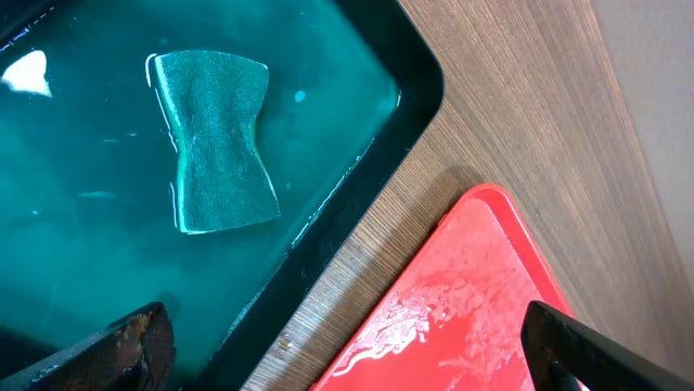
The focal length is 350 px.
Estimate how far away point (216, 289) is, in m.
0.21
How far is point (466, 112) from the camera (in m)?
0.30
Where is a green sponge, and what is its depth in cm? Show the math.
Position in the image: (210, 83)
Opposite edges: (207, 51), (235, 227)
Span in pixels = sqrt((235 - 207)**2 + (227 - 51)**2) = 178 px
True span ~ 8.9 cm
Distance = focal length * true span / span in pixels = 350 * 8.9 / 178 = 17.5 cm
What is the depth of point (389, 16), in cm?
21.8
